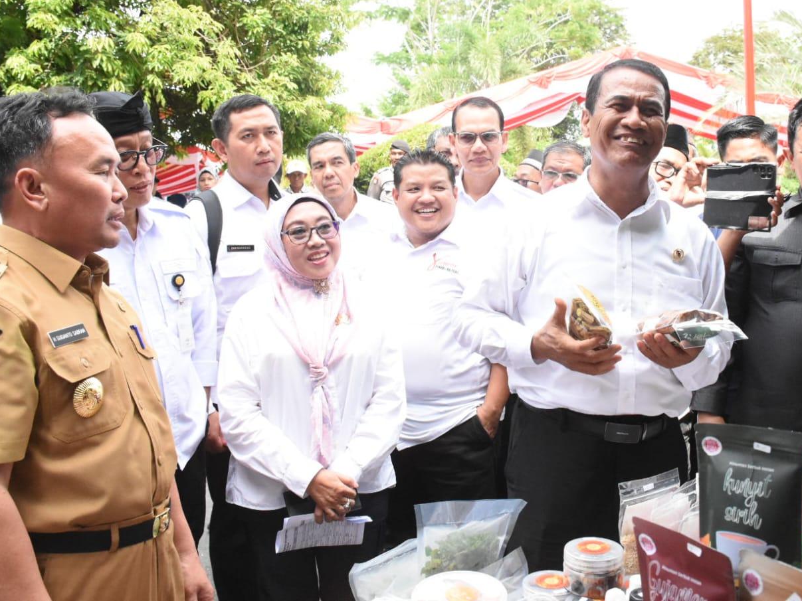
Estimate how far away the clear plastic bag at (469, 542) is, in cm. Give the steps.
Edge pixels: (415, 517), (525, 505)
Physical size ≈ 28.2 cm
Apparent size = √((525 − 415)² + (517 − 505)²) = 111 px
Focal length ≈ 770 px
Distance from the camera = focal length × physical size ÷ apparent size = 770 × 28.2 ÷ 111 = 195.6 cm
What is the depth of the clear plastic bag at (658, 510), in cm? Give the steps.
Edge pixels: (636, 480), (636, 574)
Physical size ≈ 22.3 cm
Apparent size = 574 − 480 = 94 px
Distance from the camera = focal length × physical size ÷ apparent size = 770 × 22.3 ÷ 94 = 182.7 cm
